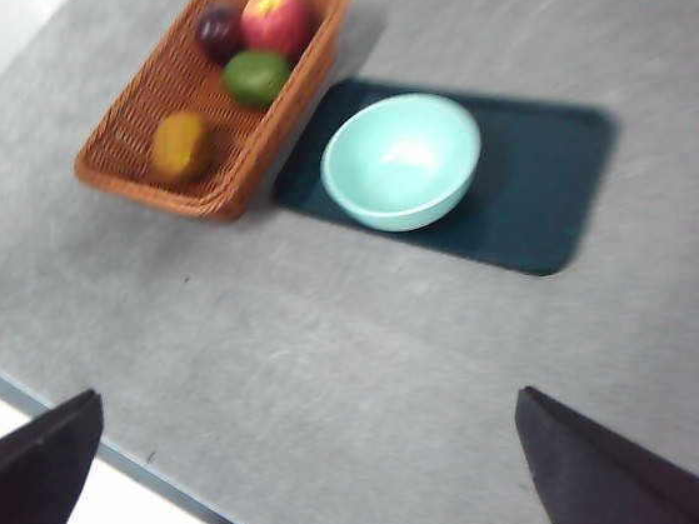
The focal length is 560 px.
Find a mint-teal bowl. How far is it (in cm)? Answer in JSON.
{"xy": [400, 160], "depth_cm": 49.1}
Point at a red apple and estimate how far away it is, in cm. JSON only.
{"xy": [278, 16], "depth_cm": 54.4}
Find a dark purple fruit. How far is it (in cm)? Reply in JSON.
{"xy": [219, 40], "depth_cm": 58.5}
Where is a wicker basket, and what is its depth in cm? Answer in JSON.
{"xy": [178, 79], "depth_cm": 61.4}
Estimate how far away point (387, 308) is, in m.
0.445
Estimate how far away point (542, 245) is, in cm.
42.6
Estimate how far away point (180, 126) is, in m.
0.535
